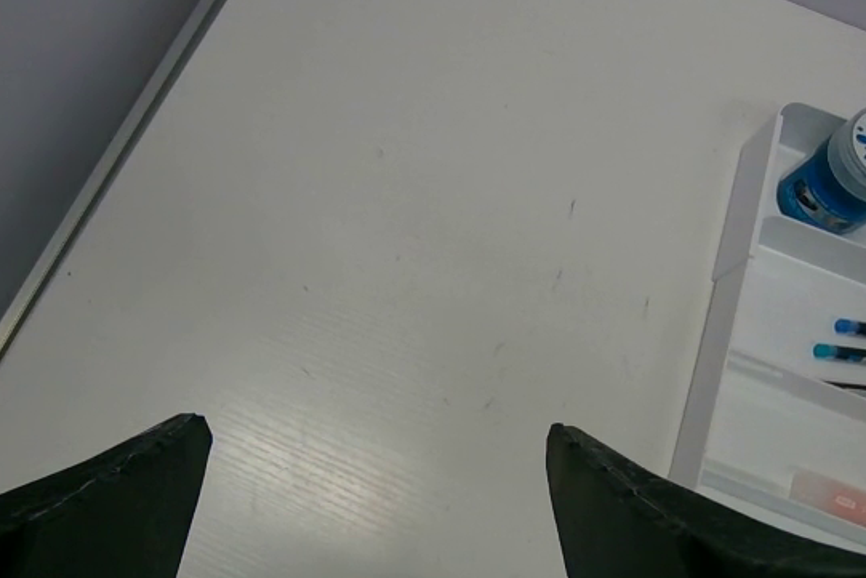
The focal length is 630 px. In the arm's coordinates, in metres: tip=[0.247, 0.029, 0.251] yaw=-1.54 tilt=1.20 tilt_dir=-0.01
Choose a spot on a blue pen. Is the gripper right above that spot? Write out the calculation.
Blue pen: pixel (863, 357)
Going straight down, the gripper lands at: (345, 513)
Error right in the picture ≈ 0.349 m
Error up in the picture ≈ 0.106 m
Picture right, in the arm's axes = (cos(yaw), sin(yaw)) = (cos(-1.54), sin(-1.54)) = (0.031, -1.000)
Picture up, in the arm's axes = (-sin(yaw), cos(yaw)) = (1.000, 0.031)
Move = error right × picture right + error up × picture up = 0.349 × (0.031, -1.000) + 0.106 × (1.000, 0.031) = (0.117, -0.346) m
Target = tip + move = (0.247, 0.029) + (0.117, -0.346) = (0.364, -0.317) m
Length of the move = √(0.117² + (-0.346)²) = 0.365 m
Lined up (within 0.02 m)? 0.365 ≥ 0.02, so no
